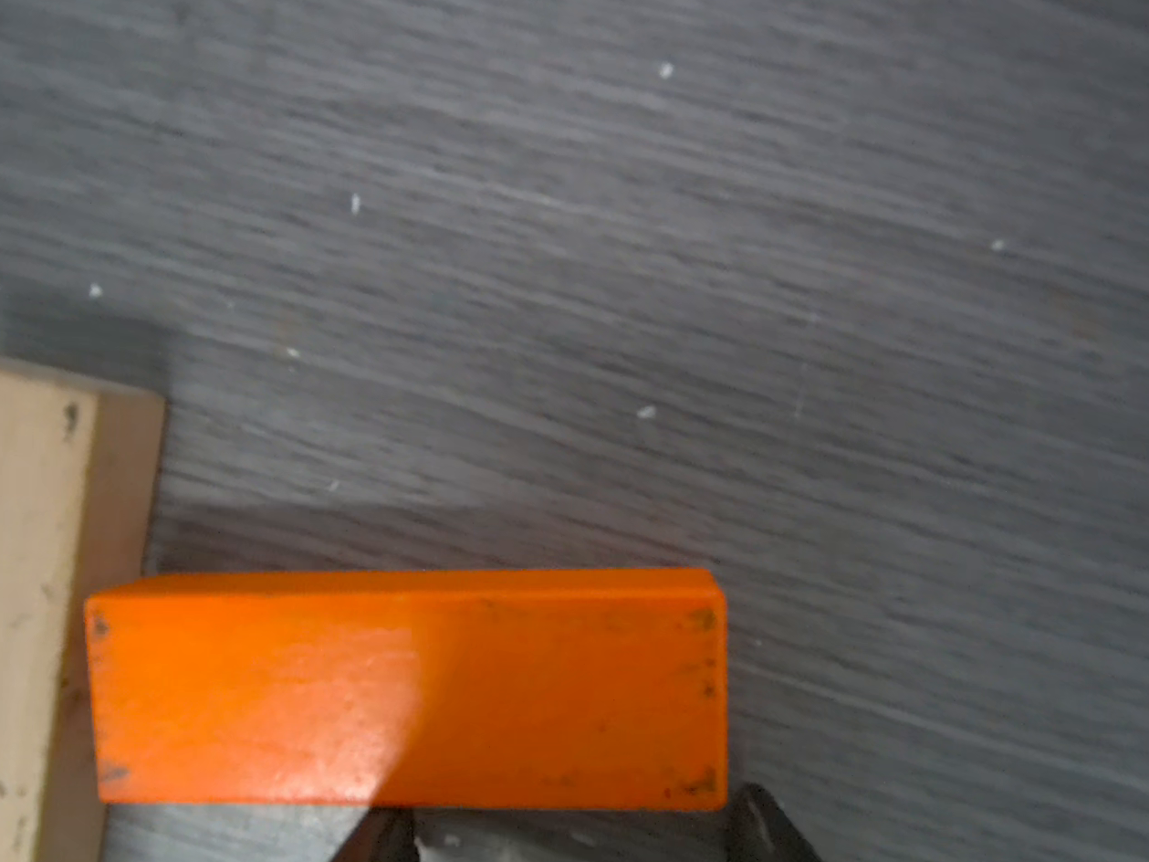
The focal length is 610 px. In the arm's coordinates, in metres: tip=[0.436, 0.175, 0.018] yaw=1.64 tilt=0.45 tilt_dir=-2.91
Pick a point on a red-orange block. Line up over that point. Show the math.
Red-orange block: pixel (503, 689)
Going straight down, the gripper lands at: (592, 802)
Error right in the picture ≈ -0.010 m
Error up in the picture ≈ 0.024 m
Picture right, in the arm's axes = (cos(yaw), sin(yaw)) = (cos(1.64), sin(1.64)) = (-0.069, 0.998)
Picture up, in the arm's axes = (-sin(yaw), cos(yaw)) = (-0.998, -0.069)
Move = error right · picture right + error up · picture up = -0.010 · (-0.069, 0.998) + 0.024 · (-0.998, -0.069) = (-0.023, -0.012) m
Target = tip + move = (0.436, 0.175) + (-0.023, -0.012) = (0.413, 0.163) m
Length of the move = √((-0.023)² + (-0.012)²) = 0.026 m
Lined up to begin with (within 0.02 m)? 0.026 ≥ 0.02, so no
